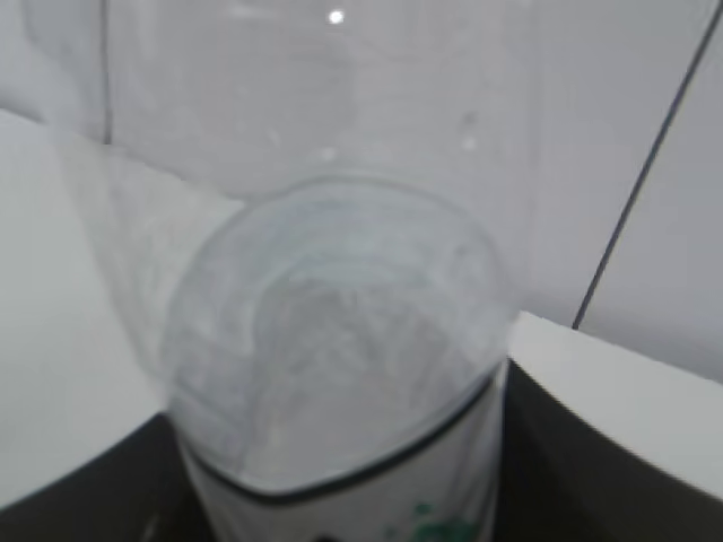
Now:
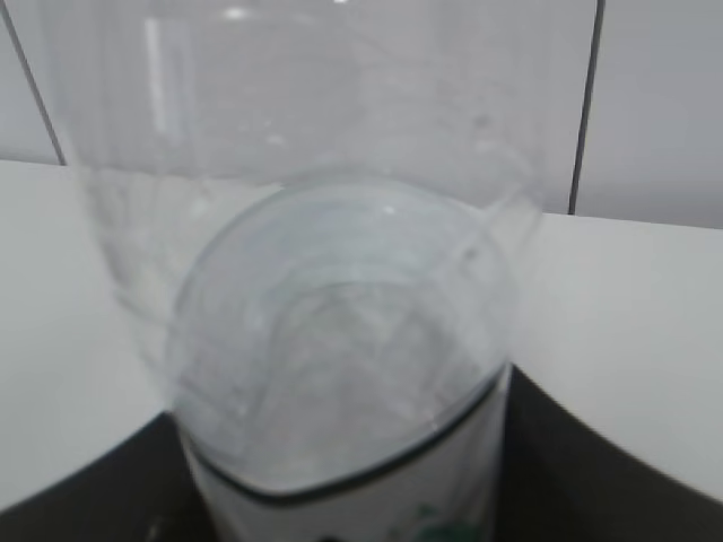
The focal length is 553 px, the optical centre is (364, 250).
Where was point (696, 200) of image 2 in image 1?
[692, 361]
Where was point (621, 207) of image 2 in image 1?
[622, 345]
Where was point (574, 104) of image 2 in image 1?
[607, 240]
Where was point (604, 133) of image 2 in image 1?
[627, 275]
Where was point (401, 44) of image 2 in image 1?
[467, 139]
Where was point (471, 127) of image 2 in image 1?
[507, 230]
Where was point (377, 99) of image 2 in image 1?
[430, 180]
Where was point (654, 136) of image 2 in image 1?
[671, 291]
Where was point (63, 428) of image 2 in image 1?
[50, 409]
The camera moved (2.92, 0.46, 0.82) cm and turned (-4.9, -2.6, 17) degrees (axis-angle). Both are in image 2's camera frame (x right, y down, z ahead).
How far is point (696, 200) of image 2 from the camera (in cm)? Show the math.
In image 1: (692, 361)
Lens distortion: small
Without the rotation = (692, 361) rotated by (4.9, 2.6, -17) degrees = (736, 209)
Disparity in x = 736 - 696 = 40 px
Pixels from centre = 736 - 364 = 372 px
Depth = (focal length * move right - pixels from centre * move ahead) / disparity = (553 * 2.92 - 372 * 0.82) / 40 = (1614.76 - 305.04) / 40 = 1309.72 / 40 = 32.7 cm
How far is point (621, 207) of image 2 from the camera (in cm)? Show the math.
In image 1: (622, 345)
Lens distortion: small
Without the rotation = (622, 345) rotated by (4.9, 2.6, -17) degrees = (661, 215)
Disparity in x = 661 - 621 = 40 px
Pixels from centre = 661 - 364 = 297 px
Depth = (focal length * move right - pixels from centre * move ahead) / disparity = (553 * 2.92 - 297 * 0.82) / 40 = (1614.76 - 243.54) / 40 = 1371.22 / 40 = 34.3 cm
